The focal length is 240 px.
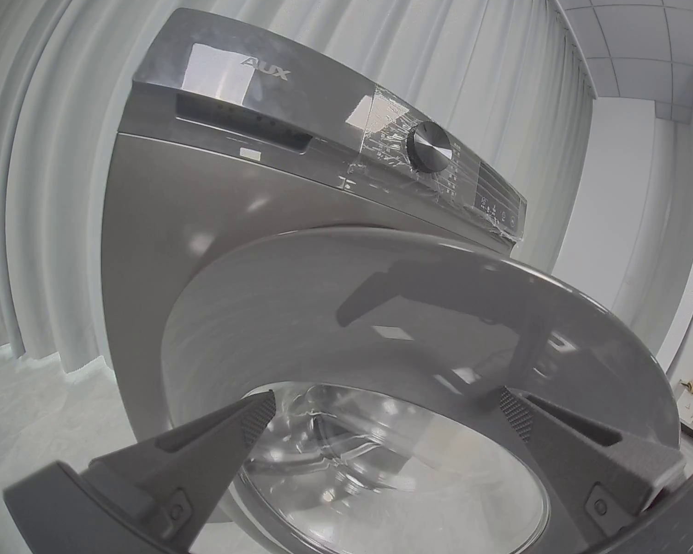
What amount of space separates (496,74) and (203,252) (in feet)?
4.71

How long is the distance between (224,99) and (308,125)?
73 mm

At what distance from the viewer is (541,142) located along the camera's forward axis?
1113mm

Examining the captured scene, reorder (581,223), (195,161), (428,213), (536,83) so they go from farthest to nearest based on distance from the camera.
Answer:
1. (581,223)
2. (536,83)
3. (428,213)
4. (195,161)

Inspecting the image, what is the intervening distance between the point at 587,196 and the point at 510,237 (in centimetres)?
235.3

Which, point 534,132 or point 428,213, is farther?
point 534,132

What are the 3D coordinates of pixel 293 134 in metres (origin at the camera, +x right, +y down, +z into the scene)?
(-0.050, -0.125, 0.193)

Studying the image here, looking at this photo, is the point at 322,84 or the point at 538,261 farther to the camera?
the point at 538,261

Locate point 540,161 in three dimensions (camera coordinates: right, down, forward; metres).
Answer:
(1.265, -0.788, 1.175)

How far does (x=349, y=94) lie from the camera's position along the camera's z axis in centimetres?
19.7

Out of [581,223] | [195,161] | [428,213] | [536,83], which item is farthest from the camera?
[581,223]

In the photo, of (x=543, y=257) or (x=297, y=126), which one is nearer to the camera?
(x=297, y=126)

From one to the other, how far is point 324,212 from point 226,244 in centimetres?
9.8

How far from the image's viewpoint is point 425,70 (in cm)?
68.7

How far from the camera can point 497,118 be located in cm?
90.9

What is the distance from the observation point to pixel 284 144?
195 millimetres

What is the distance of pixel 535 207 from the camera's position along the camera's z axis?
1320mm

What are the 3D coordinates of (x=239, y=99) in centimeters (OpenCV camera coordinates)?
(-9.1, -14.2, 16.1)

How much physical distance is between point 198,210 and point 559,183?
229.4 centimetres

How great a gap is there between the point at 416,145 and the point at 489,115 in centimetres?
109.5

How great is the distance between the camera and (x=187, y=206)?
0.18 metres

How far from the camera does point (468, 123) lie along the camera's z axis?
33.69 inches

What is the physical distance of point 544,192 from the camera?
1312mm
